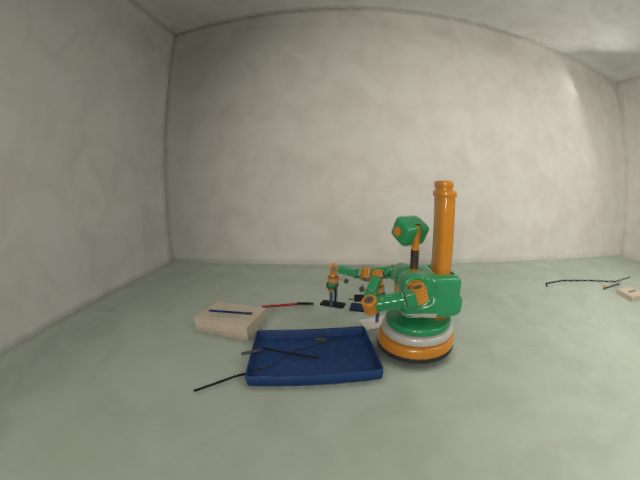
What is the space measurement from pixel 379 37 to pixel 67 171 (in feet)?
11.135

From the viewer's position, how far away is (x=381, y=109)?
264.9cm

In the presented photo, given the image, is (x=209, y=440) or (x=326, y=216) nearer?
(x=209, y=440)

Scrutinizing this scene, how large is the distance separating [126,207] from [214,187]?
1.038m

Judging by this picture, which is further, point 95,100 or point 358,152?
point 358,152

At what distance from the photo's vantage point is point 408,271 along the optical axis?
127.5cm

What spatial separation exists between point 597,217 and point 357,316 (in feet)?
13.762

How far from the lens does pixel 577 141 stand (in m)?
2.448

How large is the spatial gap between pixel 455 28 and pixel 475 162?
1762 mm

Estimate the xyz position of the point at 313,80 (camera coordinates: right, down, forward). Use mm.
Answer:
(-71, -1748, 2632)

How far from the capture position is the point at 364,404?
955mm

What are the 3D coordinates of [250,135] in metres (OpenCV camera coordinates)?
(-0.769, -1.156, 2.793)

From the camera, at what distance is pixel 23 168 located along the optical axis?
102.5cm

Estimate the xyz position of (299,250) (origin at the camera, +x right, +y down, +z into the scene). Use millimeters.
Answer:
(-227, 116, 3001)

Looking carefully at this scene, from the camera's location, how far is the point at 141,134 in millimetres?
2400

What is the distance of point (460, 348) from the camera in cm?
127.7

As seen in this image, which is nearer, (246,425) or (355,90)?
(246,425)

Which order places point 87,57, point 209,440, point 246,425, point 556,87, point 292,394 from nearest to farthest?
point 209,440 → point 246,425 → point 292,394 → point 87,57 → point 556,87

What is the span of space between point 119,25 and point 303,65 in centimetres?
211.5

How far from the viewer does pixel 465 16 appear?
7.231 feet

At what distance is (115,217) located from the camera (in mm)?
2121

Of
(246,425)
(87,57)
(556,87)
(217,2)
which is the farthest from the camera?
(556,87)

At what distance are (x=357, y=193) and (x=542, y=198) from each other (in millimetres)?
2486
